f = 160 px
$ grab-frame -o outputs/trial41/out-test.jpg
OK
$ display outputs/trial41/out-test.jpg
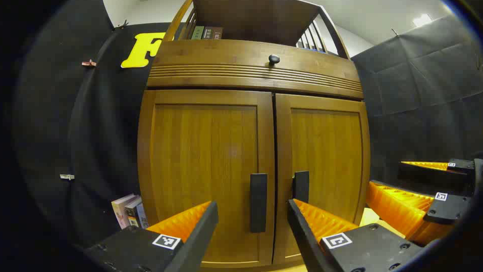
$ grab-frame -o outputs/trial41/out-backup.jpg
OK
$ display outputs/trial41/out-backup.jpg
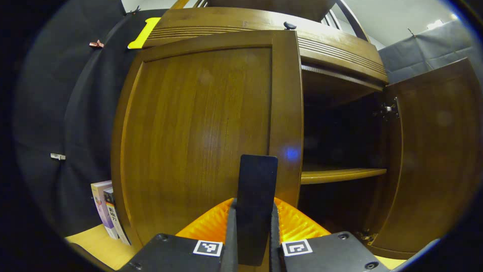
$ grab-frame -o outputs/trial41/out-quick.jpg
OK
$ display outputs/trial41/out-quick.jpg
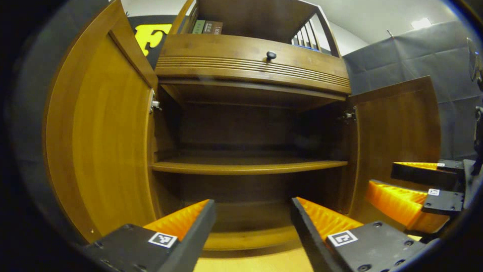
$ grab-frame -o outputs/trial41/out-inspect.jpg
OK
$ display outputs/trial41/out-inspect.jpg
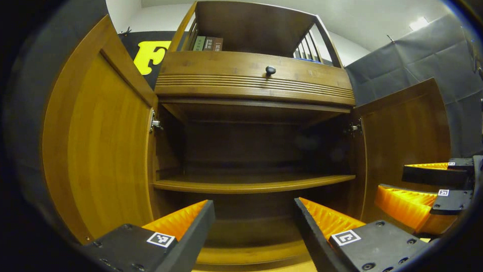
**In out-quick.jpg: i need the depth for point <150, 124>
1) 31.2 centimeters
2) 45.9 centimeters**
1

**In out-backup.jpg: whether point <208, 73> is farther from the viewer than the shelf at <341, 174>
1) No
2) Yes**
1

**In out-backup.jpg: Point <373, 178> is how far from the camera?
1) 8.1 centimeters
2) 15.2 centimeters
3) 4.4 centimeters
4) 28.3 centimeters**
4

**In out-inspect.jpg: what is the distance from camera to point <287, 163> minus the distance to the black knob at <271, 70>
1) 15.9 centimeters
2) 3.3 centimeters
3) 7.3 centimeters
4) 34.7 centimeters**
4

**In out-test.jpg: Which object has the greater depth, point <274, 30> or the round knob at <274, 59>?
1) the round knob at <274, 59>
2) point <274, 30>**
2

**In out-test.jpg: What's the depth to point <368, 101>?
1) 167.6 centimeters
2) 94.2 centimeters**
2

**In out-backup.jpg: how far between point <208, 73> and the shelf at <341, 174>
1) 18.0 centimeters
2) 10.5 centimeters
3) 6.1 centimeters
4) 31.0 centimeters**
4

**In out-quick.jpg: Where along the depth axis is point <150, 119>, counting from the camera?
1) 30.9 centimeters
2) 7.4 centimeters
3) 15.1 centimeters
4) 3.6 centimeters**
1

